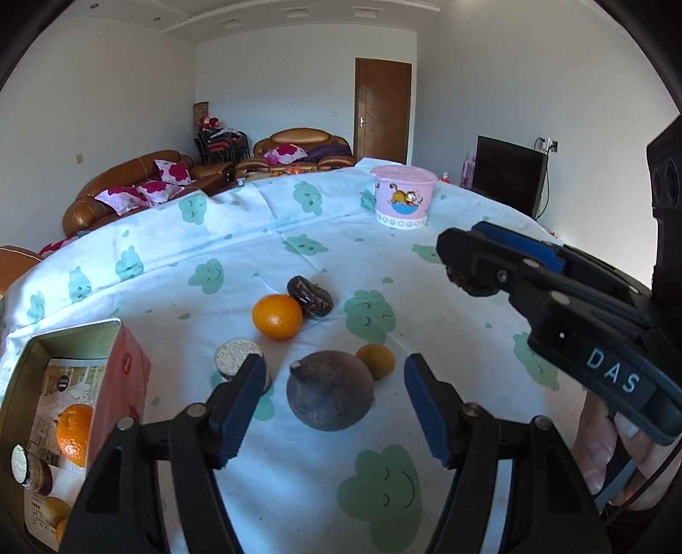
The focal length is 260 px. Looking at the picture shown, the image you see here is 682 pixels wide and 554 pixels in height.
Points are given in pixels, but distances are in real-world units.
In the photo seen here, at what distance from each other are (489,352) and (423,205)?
25.1 cm

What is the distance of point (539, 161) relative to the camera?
946 mm

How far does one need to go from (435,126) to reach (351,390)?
145.83 inches

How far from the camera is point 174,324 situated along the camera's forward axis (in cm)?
21.0

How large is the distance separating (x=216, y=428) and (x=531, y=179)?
64.91 inches

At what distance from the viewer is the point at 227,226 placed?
0.333 meters

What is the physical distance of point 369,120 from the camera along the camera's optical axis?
3397mm

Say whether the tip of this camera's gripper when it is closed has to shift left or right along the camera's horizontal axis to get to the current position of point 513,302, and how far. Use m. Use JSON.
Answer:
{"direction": "right", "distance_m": 0.069}

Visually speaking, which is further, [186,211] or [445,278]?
[186,211]

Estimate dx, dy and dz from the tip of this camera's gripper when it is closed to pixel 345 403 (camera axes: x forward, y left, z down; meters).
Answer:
(-0.012, -0.006, 0.019)

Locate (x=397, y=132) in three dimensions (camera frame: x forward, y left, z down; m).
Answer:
(3.513, -1.016, -2.542)

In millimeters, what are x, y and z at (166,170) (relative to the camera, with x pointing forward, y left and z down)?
(2201, 1842, -1334)

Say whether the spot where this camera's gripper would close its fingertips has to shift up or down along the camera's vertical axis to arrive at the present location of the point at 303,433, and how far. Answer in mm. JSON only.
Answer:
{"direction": "down", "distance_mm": 51}

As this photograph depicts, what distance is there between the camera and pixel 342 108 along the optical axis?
3.275 m

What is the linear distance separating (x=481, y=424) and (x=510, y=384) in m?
0.137

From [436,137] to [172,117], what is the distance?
12.013 ft

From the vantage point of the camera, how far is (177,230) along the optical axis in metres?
0.306

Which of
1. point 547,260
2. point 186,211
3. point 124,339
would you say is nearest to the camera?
point 547,260

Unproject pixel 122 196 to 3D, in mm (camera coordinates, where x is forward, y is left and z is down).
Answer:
(1489, 1717, -771)

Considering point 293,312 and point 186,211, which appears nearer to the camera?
point 293,312

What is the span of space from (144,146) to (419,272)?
3497 millimetres

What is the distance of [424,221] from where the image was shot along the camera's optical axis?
391 mm

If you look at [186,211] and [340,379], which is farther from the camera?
[186,211]

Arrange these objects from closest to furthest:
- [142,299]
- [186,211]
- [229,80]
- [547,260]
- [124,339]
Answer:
[547,260]
[124,339]
[142,299]
[186,211]
[229,80]

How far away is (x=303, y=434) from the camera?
140 millimetres

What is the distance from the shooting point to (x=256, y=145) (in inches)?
128.08

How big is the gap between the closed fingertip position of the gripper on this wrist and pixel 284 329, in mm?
71
